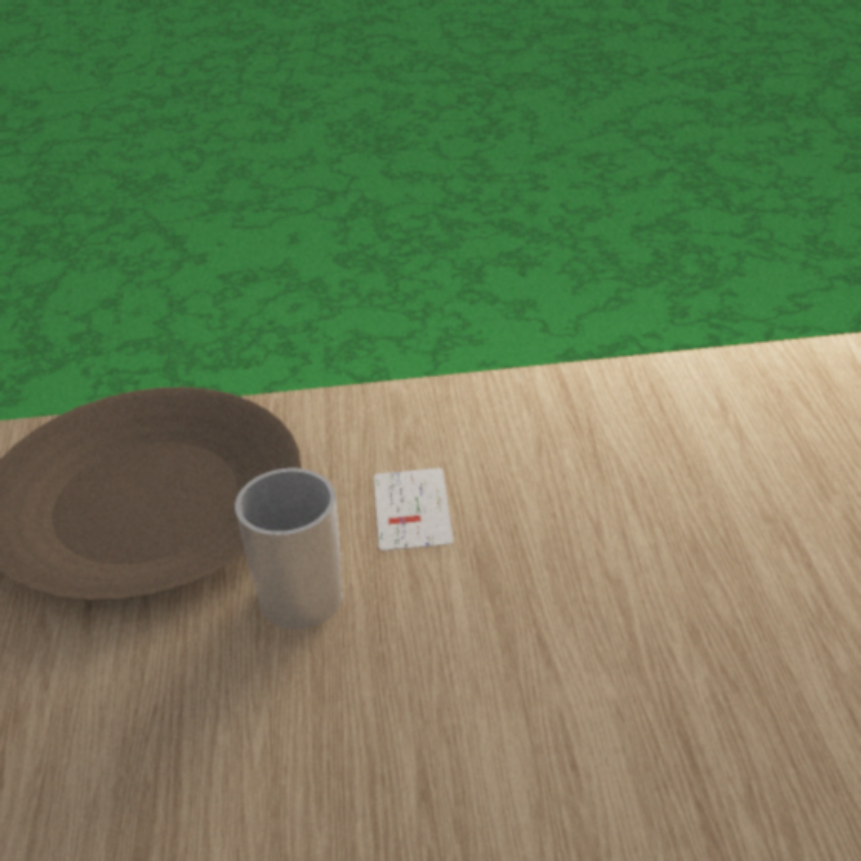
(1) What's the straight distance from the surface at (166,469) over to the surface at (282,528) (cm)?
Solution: 16
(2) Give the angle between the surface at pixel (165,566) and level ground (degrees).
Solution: 19
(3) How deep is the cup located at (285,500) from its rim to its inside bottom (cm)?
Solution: 8
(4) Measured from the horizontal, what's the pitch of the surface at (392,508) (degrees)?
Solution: 0
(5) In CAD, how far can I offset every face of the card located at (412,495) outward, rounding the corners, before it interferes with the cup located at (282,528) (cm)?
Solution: 4
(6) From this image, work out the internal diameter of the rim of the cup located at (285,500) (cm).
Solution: 6
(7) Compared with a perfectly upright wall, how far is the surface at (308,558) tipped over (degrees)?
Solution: 2
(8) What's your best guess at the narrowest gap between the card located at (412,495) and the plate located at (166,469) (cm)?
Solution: 6
